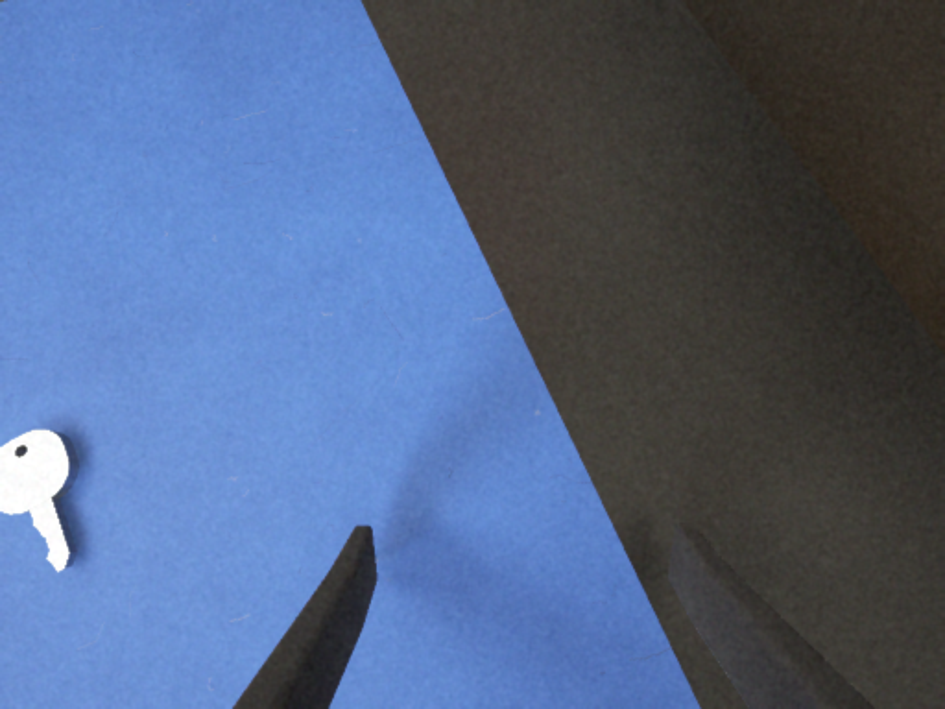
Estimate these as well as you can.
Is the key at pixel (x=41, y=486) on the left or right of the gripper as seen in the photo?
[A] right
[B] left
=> B
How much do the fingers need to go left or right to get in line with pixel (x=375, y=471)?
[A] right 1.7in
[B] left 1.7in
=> B
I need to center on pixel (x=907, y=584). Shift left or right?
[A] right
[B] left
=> A
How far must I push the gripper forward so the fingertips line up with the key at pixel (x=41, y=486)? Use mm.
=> 12mm
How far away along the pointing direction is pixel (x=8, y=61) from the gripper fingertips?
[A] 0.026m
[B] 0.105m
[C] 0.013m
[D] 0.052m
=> B
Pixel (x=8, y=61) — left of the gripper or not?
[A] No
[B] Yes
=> B
